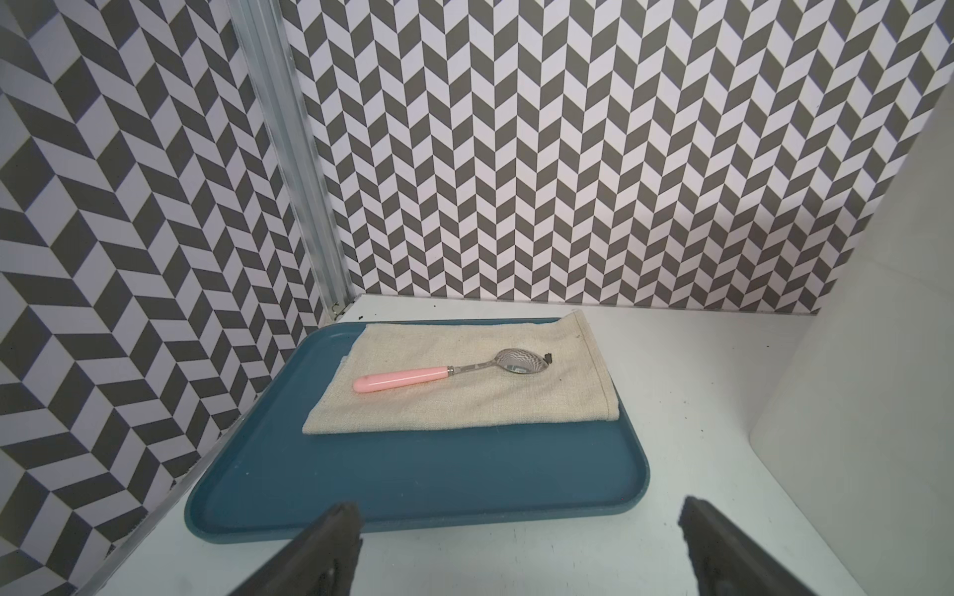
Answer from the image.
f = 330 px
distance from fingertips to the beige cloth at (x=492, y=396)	20.1 cm
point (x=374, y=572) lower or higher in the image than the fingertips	lower
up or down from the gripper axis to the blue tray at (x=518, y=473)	down
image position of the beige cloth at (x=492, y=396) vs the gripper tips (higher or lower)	higher
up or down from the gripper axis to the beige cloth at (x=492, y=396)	down
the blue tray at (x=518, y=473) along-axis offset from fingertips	11.2 cm
